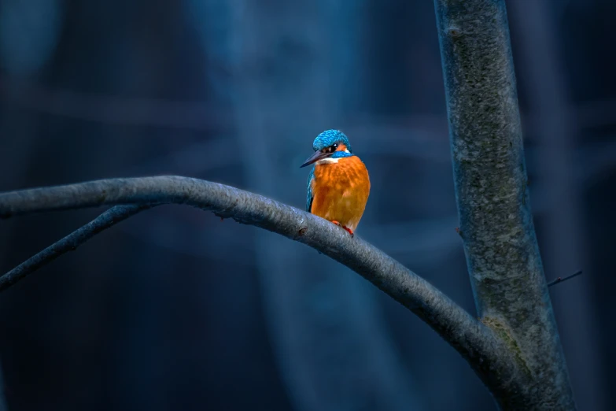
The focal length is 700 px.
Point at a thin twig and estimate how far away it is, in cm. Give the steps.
Pixel: (563, 279)
Opposite edges: (547, 284), (581, 272)
Size in the image = √((581 − 547)² + (284 − 272)²) = 36 px
True size ≈ 3.5 cm
Distance = focal length × true size ÷ size in the image = 700 × 3.5 ÷ 36 = 68.1 cm
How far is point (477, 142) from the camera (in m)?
0.642
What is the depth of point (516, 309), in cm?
65.8
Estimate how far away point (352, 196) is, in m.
0.765
